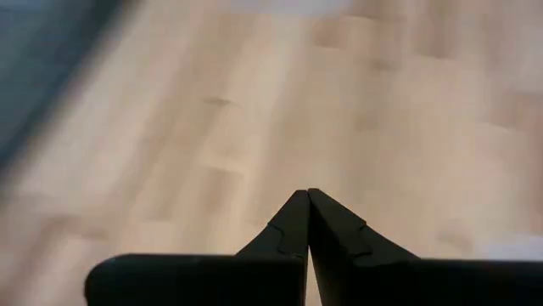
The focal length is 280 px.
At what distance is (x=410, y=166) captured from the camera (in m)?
0.349

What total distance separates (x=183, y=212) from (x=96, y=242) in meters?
0.106

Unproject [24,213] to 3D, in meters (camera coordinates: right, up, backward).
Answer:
(-0.310, -0.071, -0.337)

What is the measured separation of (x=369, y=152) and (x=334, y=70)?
0.141 m

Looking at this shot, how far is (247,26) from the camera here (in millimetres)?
461

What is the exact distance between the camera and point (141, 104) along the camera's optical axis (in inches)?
15.81

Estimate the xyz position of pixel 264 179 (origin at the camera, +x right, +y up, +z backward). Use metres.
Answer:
(-0.012, -0.030, -0.348)

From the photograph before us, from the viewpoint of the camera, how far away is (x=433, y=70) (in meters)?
0.412

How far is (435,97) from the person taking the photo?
0.392 meters

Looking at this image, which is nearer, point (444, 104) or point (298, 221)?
point (298, 221)

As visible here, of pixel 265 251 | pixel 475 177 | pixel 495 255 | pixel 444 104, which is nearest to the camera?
pixel 265 251

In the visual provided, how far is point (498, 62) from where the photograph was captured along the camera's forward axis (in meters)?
0.415

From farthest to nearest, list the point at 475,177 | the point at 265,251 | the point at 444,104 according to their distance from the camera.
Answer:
the point at 444,104 > the point at 475,177 > the point at 265,251

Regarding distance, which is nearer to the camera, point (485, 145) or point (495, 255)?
point (495, 255)

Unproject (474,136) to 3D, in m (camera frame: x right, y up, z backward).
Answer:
(0.269, 0.027, -0.365)

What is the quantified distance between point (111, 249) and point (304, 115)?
29.3cm

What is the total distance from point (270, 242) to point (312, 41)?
0.436 m

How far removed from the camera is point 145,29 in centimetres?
46.7

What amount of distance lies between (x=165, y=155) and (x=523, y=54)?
55.4 cm

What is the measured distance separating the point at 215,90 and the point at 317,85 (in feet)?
0.500

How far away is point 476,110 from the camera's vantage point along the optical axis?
38.2cm

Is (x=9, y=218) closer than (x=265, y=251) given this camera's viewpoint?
No

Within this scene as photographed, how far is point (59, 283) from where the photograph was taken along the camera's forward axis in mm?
302
